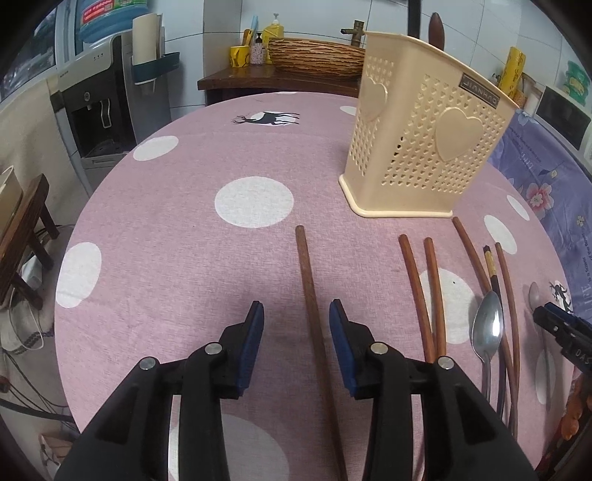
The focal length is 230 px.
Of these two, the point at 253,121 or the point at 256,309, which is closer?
the point at 256,309

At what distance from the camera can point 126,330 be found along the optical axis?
0.374 feet

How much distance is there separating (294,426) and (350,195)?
191 millimetres

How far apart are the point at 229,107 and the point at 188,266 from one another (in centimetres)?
33.9

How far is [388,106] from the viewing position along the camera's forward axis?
0.120m

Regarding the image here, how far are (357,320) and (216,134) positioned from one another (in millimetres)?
290

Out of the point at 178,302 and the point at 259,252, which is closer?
the point at 178,302

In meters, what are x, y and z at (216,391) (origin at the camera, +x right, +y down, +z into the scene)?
(-0.027, 0.049, 0.063)

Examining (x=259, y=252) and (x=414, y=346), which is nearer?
(x=414, y=346)

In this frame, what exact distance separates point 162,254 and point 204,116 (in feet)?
0.943

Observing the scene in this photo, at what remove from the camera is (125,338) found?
0.363 feet

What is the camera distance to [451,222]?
0.212 meters

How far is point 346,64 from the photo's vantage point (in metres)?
0.545

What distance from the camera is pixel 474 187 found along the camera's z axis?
0.278 meters

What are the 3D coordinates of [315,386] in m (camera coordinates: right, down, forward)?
(0.011, 0.079, 0.112)

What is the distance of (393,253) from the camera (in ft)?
0.578

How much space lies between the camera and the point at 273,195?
20.4 centimetres

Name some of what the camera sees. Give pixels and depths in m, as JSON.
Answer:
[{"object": "brown chopstick", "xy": [309, 292], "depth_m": 0.149}]
